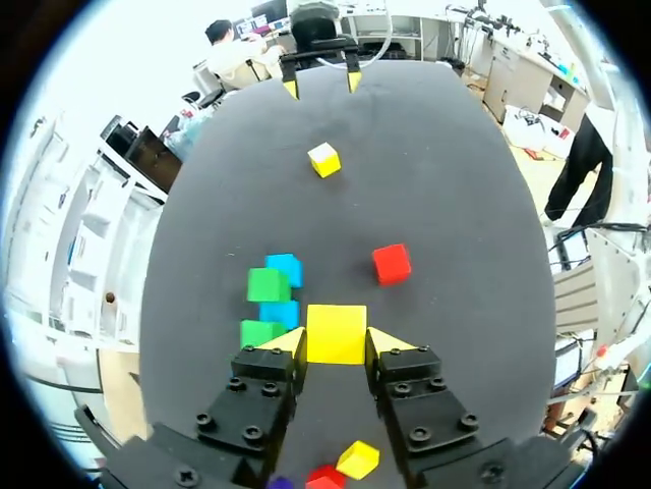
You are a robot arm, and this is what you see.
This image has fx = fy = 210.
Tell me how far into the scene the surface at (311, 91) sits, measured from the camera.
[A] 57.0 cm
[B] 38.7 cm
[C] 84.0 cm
[B] 38.7 cm
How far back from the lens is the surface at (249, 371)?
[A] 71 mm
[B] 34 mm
[A] 71 mm
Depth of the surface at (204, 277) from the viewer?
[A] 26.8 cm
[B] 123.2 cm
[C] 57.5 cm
[A] 26.8 cm
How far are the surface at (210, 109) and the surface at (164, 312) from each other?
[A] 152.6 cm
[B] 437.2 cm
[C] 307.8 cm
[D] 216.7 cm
[D] 216.7 cm
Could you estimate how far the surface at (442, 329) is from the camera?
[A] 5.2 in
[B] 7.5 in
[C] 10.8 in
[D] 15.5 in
[B] 7.5 in
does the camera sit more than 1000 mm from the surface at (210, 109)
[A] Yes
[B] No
[A] Yes
